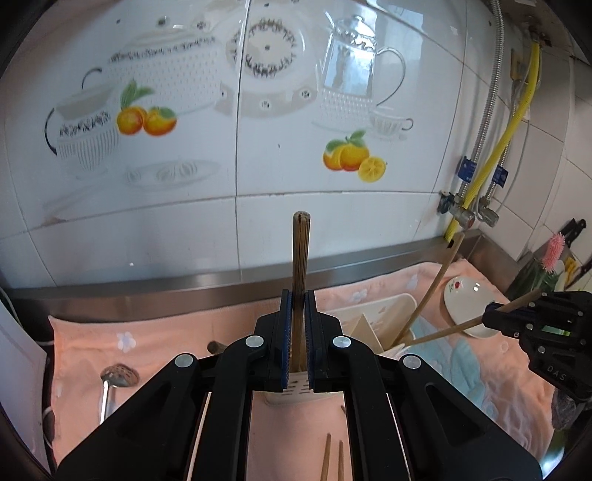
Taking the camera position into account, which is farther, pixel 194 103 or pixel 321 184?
pixel 321 184

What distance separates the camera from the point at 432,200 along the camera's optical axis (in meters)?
0.37

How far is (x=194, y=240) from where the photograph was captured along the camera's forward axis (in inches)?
10.21

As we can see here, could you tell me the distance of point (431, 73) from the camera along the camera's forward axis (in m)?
0.21

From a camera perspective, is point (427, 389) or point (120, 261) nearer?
point (427, 389)

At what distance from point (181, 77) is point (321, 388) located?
24.4cm

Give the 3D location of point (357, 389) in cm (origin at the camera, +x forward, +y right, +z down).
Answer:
(5.2, 1.7, 4.2)

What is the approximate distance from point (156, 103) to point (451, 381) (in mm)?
572

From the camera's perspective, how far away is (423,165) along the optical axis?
0.31m

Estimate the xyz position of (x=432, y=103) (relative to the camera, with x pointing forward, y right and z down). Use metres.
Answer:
(0.245, 0.195, -0.198)

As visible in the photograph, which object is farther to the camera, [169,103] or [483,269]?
[483,269]

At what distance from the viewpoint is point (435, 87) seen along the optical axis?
230 millimetres

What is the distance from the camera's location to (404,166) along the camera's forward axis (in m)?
0.30

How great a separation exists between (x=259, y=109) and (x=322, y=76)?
0.07 metres

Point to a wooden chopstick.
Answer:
[300,266]

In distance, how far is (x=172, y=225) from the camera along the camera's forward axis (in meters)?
0.24

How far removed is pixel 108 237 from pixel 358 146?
1.083 ft

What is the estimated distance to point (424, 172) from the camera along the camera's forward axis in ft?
1.05
